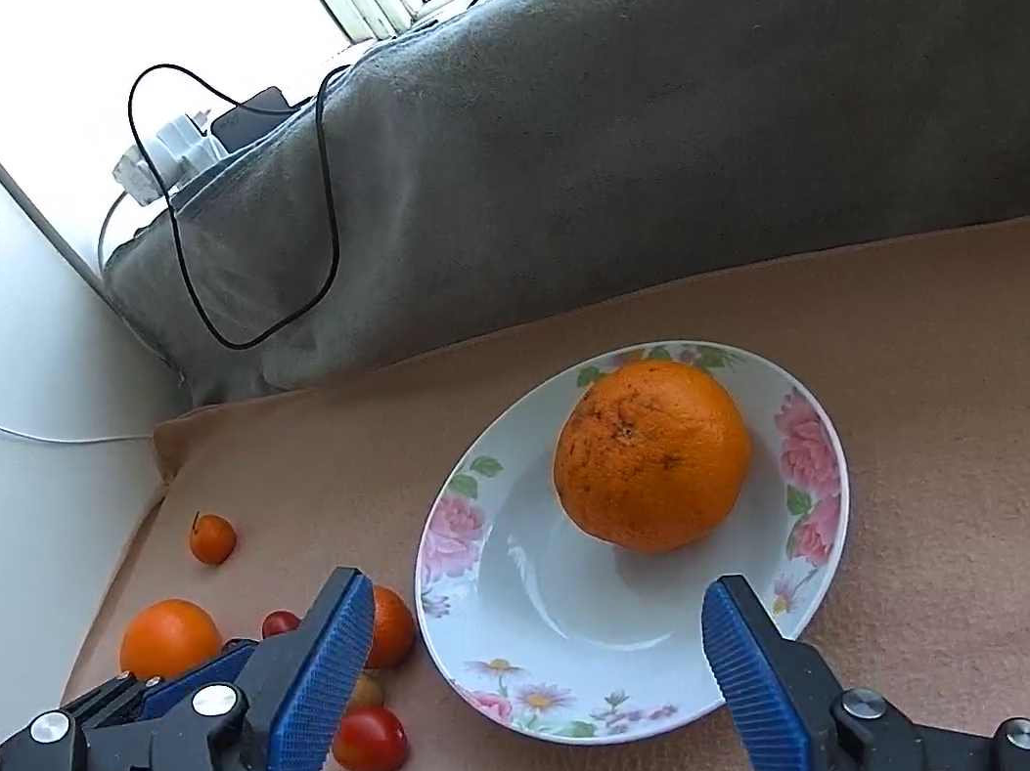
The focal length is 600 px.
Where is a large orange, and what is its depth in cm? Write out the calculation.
Location: (651, 448)
Endpoints: (620, 545), (685, 364)
Size in the image = sqrt((685 - 620)^2 + (545 - 364)^2) = 192 px
Real size ≈ 7.0 cm
Depth = focal length * real size / size in the image = 600 * 7.0 / 192 = 21.9 cm
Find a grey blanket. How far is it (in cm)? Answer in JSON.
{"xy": [830, 68], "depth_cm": 20.2}
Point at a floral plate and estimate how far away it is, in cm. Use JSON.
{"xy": [569, 637], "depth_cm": 22.6}
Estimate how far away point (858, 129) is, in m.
0.221
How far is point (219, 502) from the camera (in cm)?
45.4
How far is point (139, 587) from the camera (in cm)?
44.3
